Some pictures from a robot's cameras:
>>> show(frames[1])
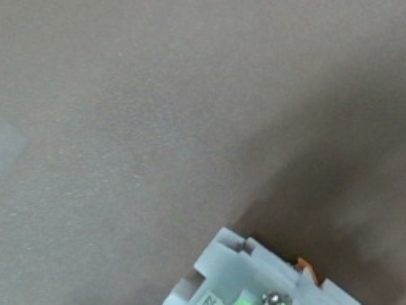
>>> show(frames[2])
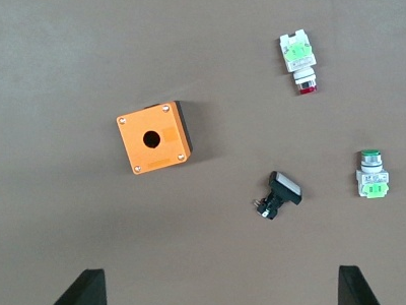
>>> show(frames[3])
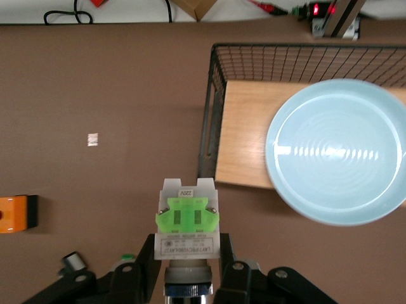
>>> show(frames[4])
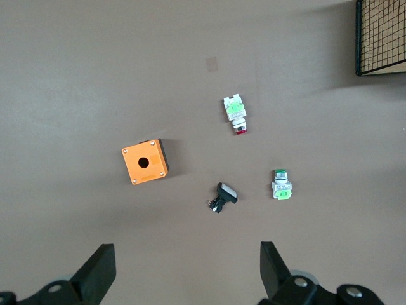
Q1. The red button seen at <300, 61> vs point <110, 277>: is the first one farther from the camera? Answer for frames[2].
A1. No.

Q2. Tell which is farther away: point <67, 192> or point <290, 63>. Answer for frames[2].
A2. point <67, 192>

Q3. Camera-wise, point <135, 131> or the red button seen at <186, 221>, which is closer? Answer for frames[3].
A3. red button seen at <186, 221>

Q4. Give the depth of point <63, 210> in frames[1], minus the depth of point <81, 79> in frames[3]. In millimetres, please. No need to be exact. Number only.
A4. -390

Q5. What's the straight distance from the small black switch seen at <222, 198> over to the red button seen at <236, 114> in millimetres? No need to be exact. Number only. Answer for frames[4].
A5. 186

